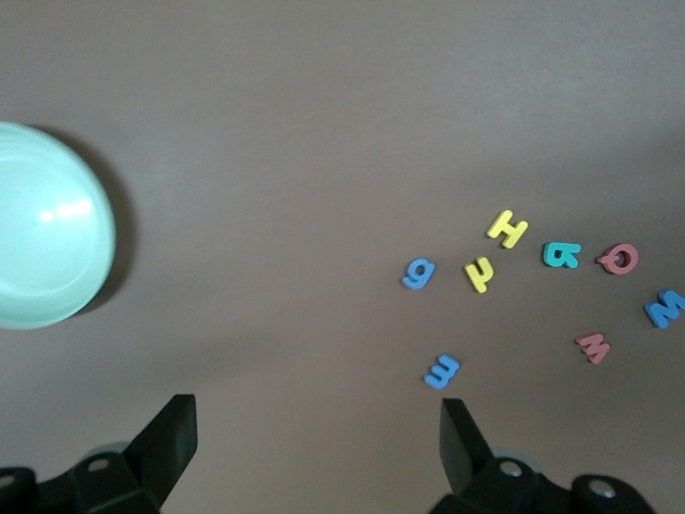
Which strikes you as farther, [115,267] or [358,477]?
[358,477]

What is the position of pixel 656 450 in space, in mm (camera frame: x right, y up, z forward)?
(364, -221, 483)

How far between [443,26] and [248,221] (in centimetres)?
26.4

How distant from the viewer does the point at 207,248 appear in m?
0.426

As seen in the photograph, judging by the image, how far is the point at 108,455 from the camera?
10.9 cm

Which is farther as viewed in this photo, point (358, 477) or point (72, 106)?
point (358, 477)

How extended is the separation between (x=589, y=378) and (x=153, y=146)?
0.528m

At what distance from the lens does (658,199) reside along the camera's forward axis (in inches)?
16.72

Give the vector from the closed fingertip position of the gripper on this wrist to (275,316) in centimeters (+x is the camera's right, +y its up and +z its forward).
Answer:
(-6.4, 0.4, 27.8)

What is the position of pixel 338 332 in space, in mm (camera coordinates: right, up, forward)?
(-8, -76, 447)

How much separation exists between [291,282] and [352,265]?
6.6cm

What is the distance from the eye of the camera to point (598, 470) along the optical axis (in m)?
0.487

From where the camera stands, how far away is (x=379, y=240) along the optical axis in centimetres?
42.8

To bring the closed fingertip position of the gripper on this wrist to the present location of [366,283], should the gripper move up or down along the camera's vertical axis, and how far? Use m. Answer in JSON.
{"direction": "up", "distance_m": 0.040}

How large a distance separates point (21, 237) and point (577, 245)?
0.567 metres

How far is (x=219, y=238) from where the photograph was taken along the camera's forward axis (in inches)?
16.70

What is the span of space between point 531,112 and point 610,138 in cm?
8.6

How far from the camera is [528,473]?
0.335 feet

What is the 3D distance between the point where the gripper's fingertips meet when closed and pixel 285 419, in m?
0.328

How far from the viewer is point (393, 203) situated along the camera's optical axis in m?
0.421

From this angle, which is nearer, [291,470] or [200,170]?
[200,170]

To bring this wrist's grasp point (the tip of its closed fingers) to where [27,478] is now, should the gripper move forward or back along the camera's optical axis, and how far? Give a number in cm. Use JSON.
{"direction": "back", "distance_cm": 6.6}

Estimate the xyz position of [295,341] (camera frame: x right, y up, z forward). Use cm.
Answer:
(-5.4, -8.6, 44.8)

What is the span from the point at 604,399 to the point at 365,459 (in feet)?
0.925

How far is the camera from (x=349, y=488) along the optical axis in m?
0.484
